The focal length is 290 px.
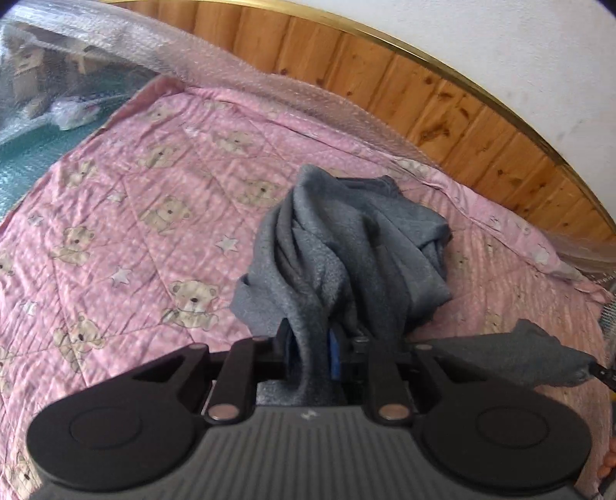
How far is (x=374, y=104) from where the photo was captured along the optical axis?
1.479 ft

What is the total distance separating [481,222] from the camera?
509 millimetres

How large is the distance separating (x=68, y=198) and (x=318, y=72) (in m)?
0.447

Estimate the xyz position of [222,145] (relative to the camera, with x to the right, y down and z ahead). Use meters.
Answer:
(-0.139, -0.183, 0.416)

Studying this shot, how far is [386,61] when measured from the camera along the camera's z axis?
380 millimetres

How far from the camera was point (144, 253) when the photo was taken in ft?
0.938

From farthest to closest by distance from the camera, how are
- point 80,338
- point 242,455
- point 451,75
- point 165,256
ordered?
point 451,75
point 165,256
point 80,338
point 242,455

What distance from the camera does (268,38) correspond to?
1.251ft

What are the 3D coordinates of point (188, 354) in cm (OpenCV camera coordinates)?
(-4.0, 3.1, 8.5)

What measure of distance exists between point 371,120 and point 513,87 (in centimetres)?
28.5

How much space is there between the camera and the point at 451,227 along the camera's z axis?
474mm

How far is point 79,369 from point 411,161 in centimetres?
59.7

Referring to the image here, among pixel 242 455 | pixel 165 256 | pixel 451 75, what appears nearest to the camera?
pixel 242 455

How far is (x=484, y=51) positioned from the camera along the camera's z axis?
0.313 metres

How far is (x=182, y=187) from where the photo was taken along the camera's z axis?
1.148 ft

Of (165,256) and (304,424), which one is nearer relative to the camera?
(304,424)

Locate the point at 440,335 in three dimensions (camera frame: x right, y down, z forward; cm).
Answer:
(17.3, 9.9, 34.2)

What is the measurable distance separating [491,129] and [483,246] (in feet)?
0.753

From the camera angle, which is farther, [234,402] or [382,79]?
[382,79]

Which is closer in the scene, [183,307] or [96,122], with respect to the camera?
[183,307]

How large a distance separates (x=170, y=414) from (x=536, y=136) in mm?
644

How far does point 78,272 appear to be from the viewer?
243 mm

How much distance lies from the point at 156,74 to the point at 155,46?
4.68 inches
